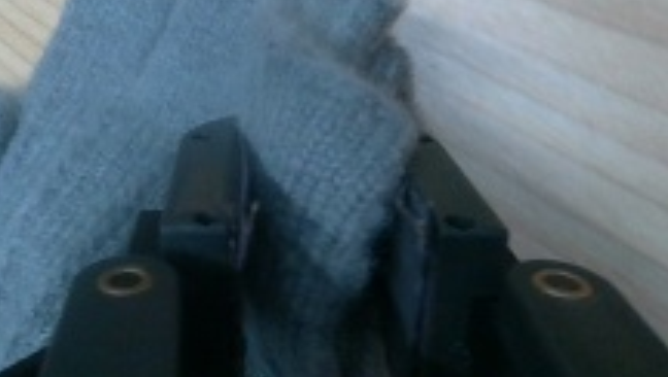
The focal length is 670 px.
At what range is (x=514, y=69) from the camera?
4.72 inches

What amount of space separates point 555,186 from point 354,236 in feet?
0.143

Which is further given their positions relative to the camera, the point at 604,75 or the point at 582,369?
the point at 604,75

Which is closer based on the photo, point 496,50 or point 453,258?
point 453,258

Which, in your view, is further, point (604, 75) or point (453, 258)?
point (604, 75)

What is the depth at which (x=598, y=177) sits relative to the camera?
0.112 m

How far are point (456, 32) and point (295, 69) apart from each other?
0.043 meters

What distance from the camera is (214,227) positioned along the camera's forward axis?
72mm

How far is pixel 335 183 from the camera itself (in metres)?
0.086

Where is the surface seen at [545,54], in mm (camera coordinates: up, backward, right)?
(23, -119, 36)

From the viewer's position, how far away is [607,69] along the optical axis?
117 mm

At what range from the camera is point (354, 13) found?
0.100 metres

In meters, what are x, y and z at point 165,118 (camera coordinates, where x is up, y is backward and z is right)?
(0.011, -0.106, -0.027)

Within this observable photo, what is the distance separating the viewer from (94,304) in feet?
0.210

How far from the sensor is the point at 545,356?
0.064 meters

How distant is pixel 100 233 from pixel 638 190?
0.082m

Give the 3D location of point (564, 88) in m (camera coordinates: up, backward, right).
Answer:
(0.017, -0.117, 0.038)

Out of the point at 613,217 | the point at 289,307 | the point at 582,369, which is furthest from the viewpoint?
the point at 613,217

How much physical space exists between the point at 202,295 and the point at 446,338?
0.028 metres

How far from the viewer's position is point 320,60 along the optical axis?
0.307 ft

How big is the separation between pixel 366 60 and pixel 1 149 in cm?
6.7

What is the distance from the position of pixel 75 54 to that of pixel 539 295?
3.48 inches

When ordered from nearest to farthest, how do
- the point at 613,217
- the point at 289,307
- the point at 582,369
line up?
1. the point at 582,369
2. the point at 289,307
3. the point at 613,217
